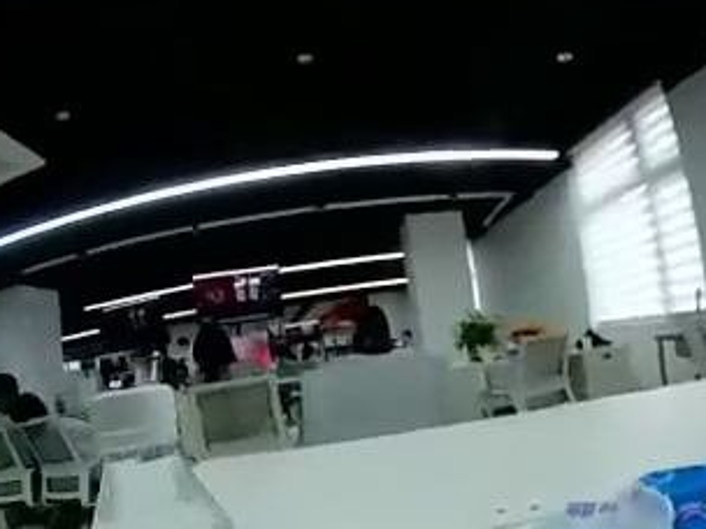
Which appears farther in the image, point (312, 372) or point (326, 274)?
point (326, 274)

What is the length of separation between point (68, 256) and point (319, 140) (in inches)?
133.30

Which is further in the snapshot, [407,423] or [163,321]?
[163,321]

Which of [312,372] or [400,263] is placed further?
[400,263]

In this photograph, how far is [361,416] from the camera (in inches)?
57.68

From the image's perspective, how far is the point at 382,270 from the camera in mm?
5847

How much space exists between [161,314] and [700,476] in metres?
3.841

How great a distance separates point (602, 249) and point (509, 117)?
1.501 meters

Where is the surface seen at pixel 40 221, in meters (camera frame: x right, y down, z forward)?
(-3.059, -0.595, 4.106)

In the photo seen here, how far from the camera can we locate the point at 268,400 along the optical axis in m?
2.063

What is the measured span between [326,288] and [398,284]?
85.0 centimetres

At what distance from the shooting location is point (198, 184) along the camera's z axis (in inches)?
168.43

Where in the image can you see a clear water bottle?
(166, 525)

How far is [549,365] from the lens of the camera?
292.2 cm

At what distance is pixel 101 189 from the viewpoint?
4058mm

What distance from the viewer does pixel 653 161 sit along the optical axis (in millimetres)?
3309

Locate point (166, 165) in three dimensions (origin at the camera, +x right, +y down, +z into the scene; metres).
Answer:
(-1.624, -0.906, 4.006)

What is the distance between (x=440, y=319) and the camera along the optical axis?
5503 millimetres
